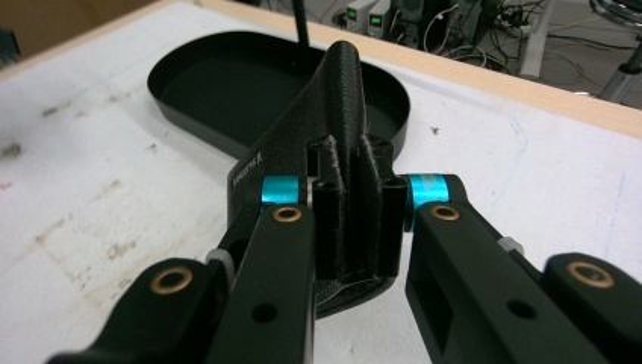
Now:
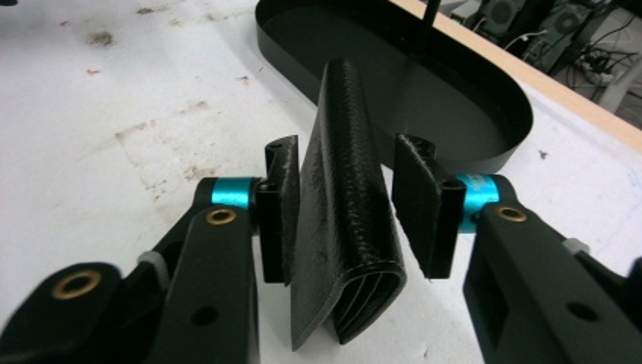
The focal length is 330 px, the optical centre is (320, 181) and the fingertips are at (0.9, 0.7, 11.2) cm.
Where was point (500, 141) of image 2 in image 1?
[392, 129]
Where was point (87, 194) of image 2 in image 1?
[13, 306]
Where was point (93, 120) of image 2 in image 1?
[11, 232]
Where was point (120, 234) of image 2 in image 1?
[51, 332]
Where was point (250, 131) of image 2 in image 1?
[164, 194]
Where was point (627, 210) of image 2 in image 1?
[515, 157]
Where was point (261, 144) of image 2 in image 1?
[176, 204]
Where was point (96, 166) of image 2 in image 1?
[20, 275]
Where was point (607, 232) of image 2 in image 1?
[500, 183]
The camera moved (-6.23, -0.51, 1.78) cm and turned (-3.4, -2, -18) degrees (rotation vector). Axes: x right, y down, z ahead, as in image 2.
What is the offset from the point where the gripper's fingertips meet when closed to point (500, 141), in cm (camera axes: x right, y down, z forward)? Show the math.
Same point in image 1: (392, 129)
Lens distortion: small
Without the rotation = (392, 129) rotated by (3.4, 2, 18) degrees = (421, 136)
Shift in x = 421 − 500 = -79 px
Pixels from centre = 421 − 320 = 101 px
Depth = (focal length × move right − pixels from centre × move ahead) / shift = (330 × (-6.23) − 101 × 1.78) / (-79) = (-2055.9 − 179.78) / (-79) = -2235.68 / (-79) = 28.3 cm
Right of the camera = (x − centre x) × depth / focal length = (500 − 320) × 28.3 / 330 = 15.4 cm
Down from the camera = (y − centre y) × depth / focal length = (141 − 181) × 28.3 / 330 = -3.4 cm
From the fingertips = (right, down, depth) − fingertips = (15.4, -3.4, 28.3) − (0.9, 0.7, 11.2) = (14.5, -4.1, 17.1) cm
Is that point where the fingertips would close? no
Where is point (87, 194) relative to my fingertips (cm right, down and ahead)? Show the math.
Same point in image 1: (13, 306)
Lens distortion: small
Without the rotation = (13, 306) rotated by (3.4, 2, 18) degrees = (18, 187)
Shift in x = 18 − 87 = -69 px
Pixels from centre = 18 − 320 = -302 px
Depth = (focal length × move right − pixels from centre × move ahead) / shift = (330 × (-6.23) − (-302) × 1.78) / (-69) = (-2055.9 − (-537.56)) / (-69) = -1518.34 / (-69) = 22.0 cm
Right of the camera ≈ -15.7 cm
Down from the camera ≈ 0.9 cm
From the fingertips = (right, down, depth) − fingertips = (-15.7, 0.9, 22.0) − (0.9, 0.7, 11.2) = (-16.6, 0.2, 10.8) cm
Is that point where the fingertips would close? no
